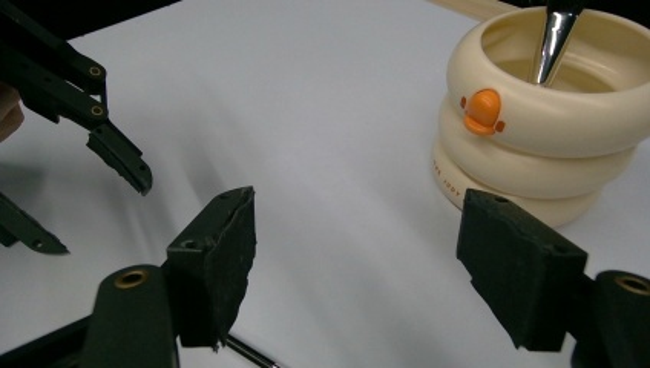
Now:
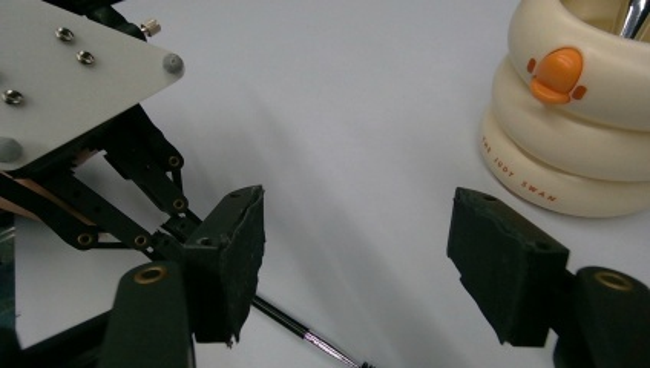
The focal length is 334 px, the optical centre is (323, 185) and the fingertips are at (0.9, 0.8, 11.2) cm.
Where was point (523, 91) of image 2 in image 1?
[461, 124]
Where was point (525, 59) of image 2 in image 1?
[459, 97]
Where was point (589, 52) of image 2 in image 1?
[503, 94]
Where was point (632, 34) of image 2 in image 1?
[543, 79]
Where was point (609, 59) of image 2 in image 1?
[518, 99]
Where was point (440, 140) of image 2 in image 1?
[400, 163]
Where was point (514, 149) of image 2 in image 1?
[459, 172]
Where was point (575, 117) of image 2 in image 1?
[503, 146]
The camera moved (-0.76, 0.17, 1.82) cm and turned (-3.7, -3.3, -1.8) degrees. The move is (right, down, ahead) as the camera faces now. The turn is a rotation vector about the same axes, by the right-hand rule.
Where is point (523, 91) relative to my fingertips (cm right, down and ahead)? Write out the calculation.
In image 1: (461, 124)
Lens distortion: small
Corrected for the turn = (461, 124) rotated by (3.7, 3.3, 1.8) degrees = (489, 104)
Shift in x = 489 - 523 = -34 px
Pixels from centre = 489 - 323 = 166 px
Depth = (focal length * move right - pixels from centre * move ahead) / shift = (334 * (-0.76) - 166 * 1.82) / (-34) = (-253.84 - 302.12) / (-34) = -555.96 / (-34) = 16.4 cm
Right of the camera = (x - centre x) * depth / focal length = (523 - 323) * 16.4 / 334 = 9.8 cm
Down from the camera = (y - centre y) * depth / focal length = (91 - 185) * 16.4 / 334 = -4.6 cm
Offset = (right, down, depth) - fingertips = (9.8, -4.6, 16.4) - (0.9, 0.8, 11.2) = (8.9, -5.4, 5.2) cm
Between the fingers? no
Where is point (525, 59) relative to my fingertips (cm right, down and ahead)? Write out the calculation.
In image 1: (459, 97)
Lens distortion: small
Corrected for the turn = (459, 97) rotated by (3.7, 3.3, 1.8) degrees = (488, 76)
Shift in x = 488 - 525 = -37 px
Pixels from centre = 488 - 323 = 165 px
Depth = (focal length * move right - pixels from centre * move ahead) / shift = (334 * (-0.76) - 165 * 1.82) / (-37) = (-253.84 - 300.3) / (-37) = -554.14 / (-37) = 15.0 cm
Right of the camera = (x - centre x) * depth / focal length = (525 - 323) * 15.0 / 334 = 9.1 cm
Down from the camera = (y - centre y) * depth / focal length = (59 - 185) * 15.0 / 334 = -5.7 cm
Offset = (right, down, depth) - fingertips = (9.1, -5.7, 15.0) - (0.9, 0.8, 11.2) = (8.2, -6.5, 3.8) cm
Between the fingers? no
